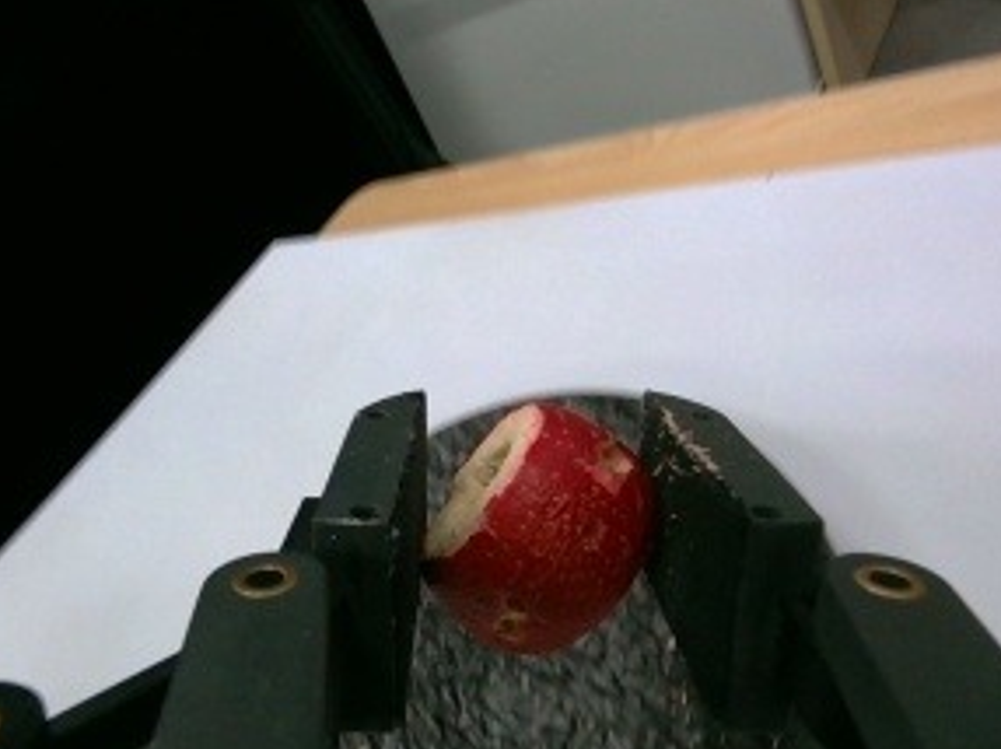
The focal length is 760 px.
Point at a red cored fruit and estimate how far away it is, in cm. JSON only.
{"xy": [540, 530], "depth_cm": 8.7}
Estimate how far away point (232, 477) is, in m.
0.402
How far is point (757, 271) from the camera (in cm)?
29.7
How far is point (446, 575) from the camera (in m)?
0.092
